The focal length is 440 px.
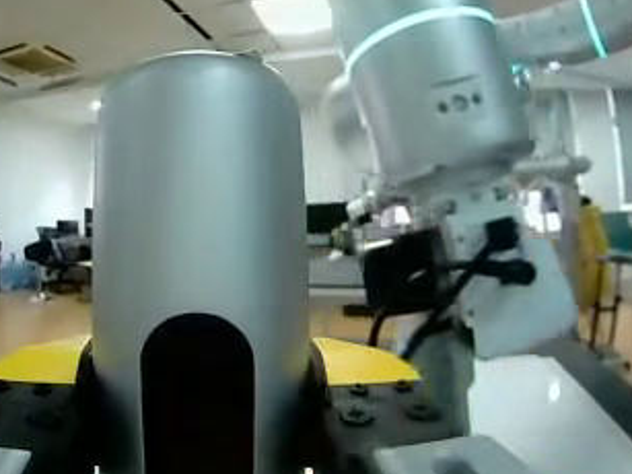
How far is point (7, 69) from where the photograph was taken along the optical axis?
346.2 cm

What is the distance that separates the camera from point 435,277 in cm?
20.6

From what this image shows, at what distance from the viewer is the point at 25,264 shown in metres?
4.58

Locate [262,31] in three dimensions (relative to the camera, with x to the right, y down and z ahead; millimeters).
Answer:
(-419, -1778, 3489)

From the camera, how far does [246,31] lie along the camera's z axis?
3.45 meters

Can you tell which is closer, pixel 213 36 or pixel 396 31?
pixel 396 31

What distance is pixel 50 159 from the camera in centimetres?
489.4

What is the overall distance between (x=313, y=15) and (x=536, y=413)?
3432 millimetres

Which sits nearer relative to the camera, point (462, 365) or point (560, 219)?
point (462, 365)

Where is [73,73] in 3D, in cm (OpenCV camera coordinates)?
(-256.8, -171.9, 389.1)

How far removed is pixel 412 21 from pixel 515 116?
7.2cm

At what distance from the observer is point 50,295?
14.567 ft

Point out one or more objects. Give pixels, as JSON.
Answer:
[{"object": "inspection probe", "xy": [202, 182]}]

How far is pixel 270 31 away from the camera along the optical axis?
3508 millimetres

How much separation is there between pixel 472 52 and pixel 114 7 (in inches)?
133.70

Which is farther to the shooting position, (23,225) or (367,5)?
(23,225)

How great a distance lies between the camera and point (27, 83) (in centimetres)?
398.5

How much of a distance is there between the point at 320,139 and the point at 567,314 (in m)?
4.77
